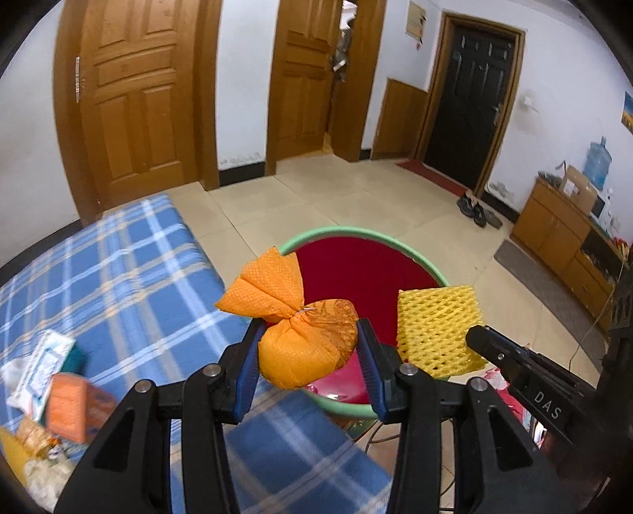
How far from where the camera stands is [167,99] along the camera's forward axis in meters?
1.058

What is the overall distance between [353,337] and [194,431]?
8.0 cm

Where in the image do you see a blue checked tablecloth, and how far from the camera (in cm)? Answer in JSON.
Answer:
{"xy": [119, 285], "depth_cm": 20.1}

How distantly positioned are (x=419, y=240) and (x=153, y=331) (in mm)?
1384

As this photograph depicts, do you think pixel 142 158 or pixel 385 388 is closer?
pixel 385 388

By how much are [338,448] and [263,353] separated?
4.04 inches

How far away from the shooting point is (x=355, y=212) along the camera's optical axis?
4.775 ft

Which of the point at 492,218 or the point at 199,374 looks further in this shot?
the point at 492,218

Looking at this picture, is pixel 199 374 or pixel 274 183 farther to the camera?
pixel 274 183

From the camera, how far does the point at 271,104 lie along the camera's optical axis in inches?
52.48

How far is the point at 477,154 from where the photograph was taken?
1.972 m

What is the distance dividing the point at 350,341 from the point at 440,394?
2.01 inches

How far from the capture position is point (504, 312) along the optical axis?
956mm

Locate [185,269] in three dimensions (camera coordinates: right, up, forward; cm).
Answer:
(-13.4, -0.8, 23.0)

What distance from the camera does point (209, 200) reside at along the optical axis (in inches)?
54.61

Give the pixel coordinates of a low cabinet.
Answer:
[562, 233]

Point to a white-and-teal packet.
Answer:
(40,364)

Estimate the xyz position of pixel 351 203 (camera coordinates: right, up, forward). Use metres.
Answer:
(0.242, 0.375, 1.532)

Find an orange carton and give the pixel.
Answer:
(69, 407)

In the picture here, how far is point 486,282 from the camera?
111.5cm

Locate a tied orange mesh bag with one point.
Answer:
(305, 344)

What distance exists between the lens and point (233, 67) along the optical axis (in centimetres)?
101.1
